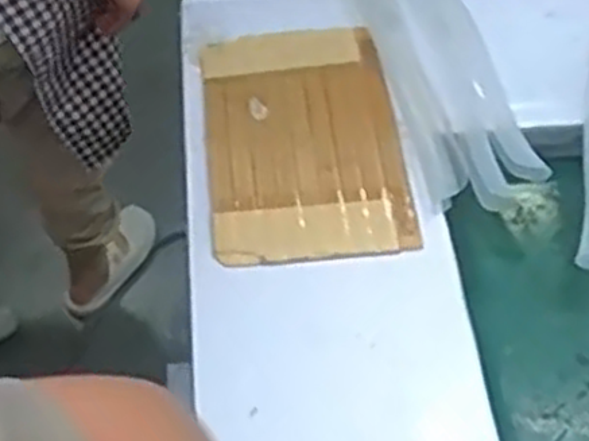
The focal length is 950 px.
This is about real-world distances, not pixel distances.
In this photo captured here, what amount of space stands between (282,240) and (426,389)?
0.20 m

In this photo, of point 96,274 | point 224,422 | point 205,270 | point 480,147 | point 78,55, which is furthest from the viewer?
point 96,274

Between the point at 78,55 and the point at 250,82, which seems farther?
the point at 78,55

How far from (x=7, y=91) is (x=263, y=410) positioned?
98.2 centimetres

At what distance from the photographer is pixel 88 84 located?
125.5cm

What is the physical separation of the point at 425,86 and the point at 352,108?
0.273 feet

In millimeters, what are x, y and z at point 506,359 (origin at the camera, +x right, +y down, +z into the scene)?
(197, 129, 899)

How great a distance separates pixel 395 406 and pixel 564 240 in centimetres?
28.6

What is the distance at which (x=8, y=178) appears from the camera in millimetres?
1612

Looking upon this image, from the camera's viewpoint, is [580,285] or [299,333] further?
[580,285]

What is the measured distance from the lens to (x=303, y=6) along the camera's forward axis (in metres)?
1.11

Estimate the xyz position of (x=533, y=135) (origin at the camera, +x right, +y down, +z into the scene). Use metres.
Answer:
(0.252, -0.090, 1.012)

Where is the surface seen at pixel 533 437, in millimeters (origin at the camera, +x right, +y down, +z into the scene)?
(208, 190, 847)

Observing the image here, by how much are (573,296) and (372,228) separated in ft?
0.68

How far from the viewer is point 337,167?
96.1 centimetres

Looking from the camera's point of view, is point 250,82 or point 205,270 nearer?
point 205,270

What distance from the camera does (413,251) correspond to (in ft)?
2.95

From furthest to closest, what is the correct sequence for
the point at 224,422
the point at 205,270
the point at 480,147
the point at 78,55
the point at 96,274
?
the point at 96,274, the point at 78,55, the point at 480,147, the point at 205,270, the point at 224,422

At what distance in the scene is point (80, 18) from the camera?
1.16 meters

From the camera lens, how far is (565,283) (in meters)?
0.95

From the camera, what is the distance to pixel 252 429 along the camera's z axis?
79.2 cm

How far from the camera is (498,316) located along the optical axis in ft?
3.03

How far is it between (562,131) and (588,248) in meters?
0.16
